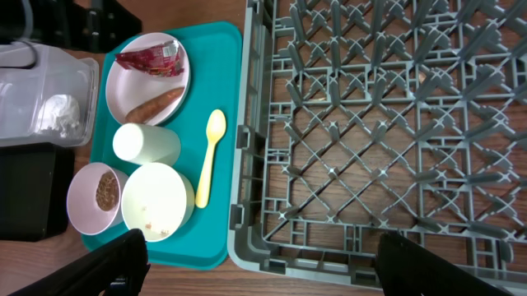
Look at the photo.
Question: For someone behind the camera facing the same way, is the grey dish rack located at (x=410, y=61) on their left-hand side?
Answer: No

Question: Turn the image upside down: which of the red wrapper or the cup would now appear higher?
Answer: The cup

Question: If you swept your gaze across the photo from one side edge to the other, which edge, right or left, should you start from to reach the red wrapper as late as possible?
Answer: Right

